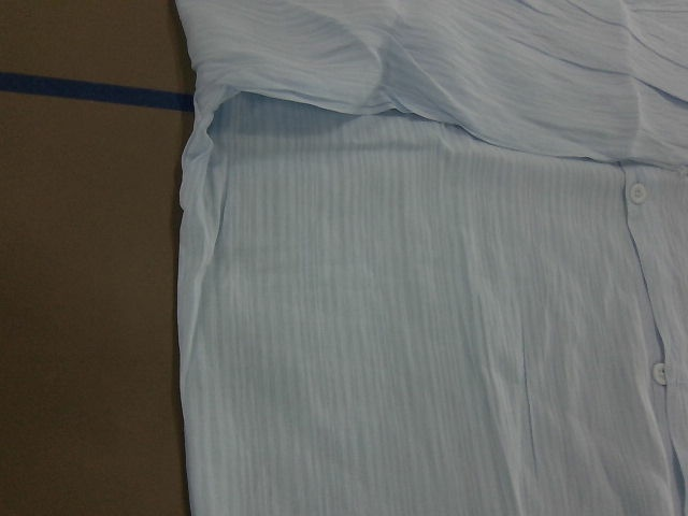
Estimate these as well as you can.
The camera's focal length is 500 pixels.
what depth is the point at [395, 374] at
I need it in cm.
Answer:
24.4
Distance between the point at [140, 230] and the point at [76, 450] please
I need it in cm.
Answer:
9.7
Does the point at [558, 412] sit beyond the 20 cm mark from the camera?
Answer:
yep
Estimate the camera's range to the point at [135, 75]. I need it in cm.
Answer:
25.0
